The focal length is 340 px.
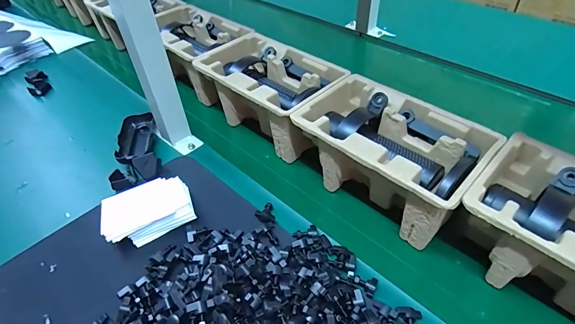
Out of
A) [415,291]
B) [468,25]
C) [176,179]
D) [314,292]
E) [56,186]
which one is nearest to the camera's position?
[314,292]

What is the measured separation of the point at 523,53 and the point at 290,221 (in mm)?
875

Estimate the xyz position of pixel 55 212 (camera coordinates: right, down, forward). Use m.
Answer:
(-0.324, 0.071, 0.481)

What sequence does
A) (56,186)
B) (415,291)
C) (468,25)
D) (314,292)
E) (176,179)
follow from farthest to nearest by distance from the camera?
(468,25) > (56,186) > (176,179) > (415,291) > (314,292)

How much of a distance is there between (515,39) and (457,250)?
76.3 centimetres

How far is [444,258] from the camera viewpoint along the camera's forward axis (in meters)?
0.42

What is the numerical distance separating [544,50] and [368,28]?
0.50 metres

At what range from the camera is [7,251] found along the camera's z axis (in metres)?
0.43

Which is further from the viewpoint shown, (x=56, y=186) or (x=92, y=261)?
(x=56, y=186)

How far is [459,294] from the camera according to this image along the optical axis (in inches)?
15.54

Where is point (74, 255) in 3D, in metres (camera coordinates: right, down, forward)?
(-0.270, 0.119, 0.436)

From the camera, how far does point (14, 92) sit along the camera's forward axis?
2.302ft

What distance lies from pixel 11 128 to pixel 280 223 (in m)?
0.54

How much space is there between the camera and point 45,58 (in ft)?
2.69

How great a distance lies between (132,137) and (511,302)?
0.59 metres

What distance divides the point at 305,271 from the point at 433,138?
0.24 metres

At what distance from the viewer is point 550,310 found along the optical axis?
1.196 ft

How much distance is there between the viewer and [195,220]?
0.46 meters

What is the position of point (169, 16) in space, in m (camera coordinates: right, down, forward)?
(-0.252, -0.310, 0.732)

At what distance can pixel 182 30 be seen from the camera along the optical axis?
0.70m

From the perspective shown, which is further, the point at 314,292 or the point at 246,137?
the point at 246,137

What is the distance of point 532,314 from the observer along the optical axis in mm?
365

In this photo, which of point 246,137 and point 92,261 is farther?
point 246,137
